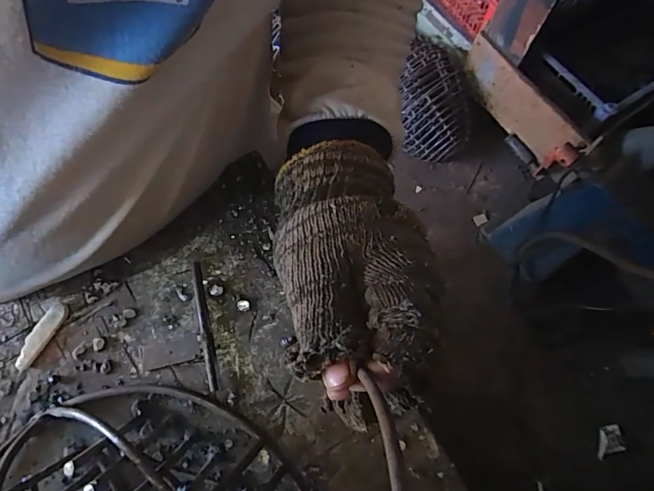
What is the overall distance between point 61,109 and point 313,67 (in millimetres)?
149

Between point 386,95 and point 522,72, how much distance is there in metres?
0.95

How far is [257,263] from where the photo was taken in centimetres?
30.4

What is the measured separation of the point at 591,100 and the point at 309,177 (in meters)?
1.09

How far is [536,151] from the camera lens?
113.9 cm

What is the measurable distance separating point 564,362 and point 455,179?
0.62 m

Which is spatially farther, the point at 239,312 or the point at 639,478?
the point at 639,478

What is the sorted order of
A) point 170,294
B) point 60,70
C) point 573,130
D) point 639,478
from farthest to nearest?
1. point 639,478
2. point 573,130
3. point 170,294
4. point 60,70

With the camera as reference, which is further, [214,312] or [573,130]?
[573,130]

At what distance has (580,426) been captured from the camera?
1.21m

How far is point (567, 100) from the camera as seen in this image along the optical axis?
1.08 metres

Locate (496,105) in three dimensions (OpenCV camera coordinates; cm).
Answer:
(44.7, -36.7, 115.9)

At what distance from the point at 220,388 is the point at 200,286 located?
6.9 centimetres

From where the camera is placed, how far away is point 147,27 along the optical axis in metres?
0.17

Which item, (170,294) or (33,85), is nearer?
(33,85)

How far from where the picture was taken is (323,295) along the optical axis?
0.688ft

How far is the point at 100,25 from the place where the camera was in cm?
16.7

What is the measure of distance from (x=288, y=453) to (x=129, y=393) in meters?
0.11

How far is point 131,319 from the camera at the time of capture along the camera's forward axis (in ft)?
0.99

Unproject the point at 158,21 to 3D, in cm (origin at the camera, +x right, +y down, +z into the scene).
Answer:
(-6.6, -8.7, 17.2)

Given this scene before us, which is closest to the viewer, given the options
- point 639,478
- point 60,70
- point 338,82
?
point 60,70

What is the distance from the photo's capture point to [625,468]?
115.5 cm

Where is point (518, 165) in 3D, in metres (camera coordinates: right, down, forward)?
(0.559, -0.233, 1.286)
